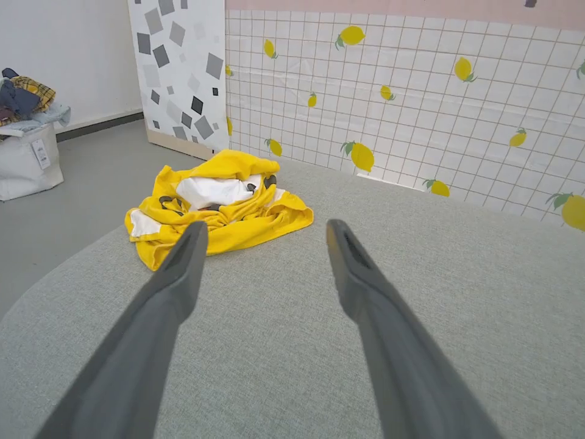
Does the garment seen at (219,208) appear deeper in the image than the spot at pixel (560,188)?
Answer:
No
The spot at pixel (230,44) closer than 150 centimetres to the lens?
Answer:
Yes
What depth does the camera see the spot at pixel (520,336) at?
Answer:
Approximately 26.6 centimetres
What's the depth of the spot at pixel (156,378) in this frame?
Answer:
Approximately 6.4 centimetres
What's the camera depth reading for the spot at pixel (315,182)?
Answer:
Approximately 48.6 centimetres
How far does the spot at pixel (231,88) lie from the point of view of this shot?
Answer:
Approximately 108.9 centimetres
